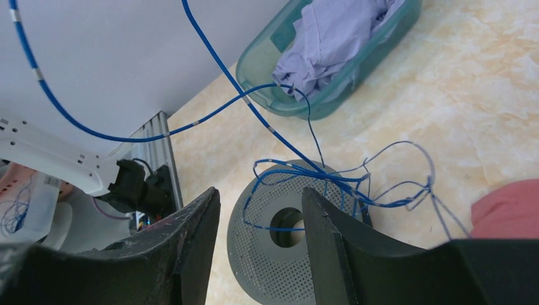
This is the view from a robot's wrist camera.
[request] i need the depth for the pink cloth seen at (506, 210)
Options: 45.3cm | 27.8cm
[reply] 27.8cm
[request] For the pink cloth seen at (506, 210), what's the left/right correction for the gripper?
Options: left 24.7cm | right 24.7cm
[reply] right 24.7cm
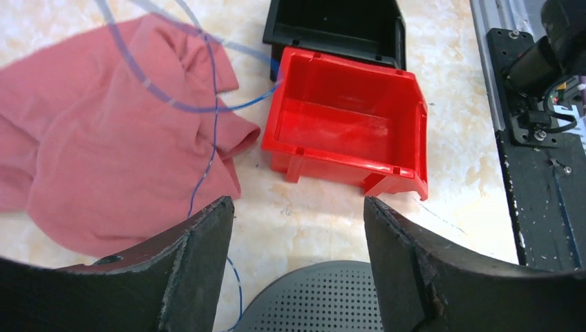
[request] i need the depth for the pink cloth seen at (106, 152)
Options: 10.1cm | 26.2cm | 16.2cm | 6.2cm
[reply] 26.2cm
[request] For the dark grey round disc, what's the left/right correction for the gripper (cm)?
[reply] Right 1.8cm
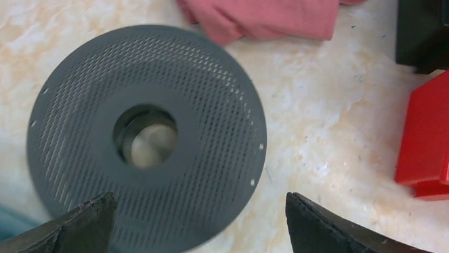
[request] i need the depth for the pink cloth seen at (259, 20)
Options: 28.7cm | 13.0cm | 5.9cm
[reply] 28.7cm
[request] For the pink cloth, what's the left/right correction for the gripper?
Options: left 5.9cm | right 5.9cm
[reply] right 5.9cm
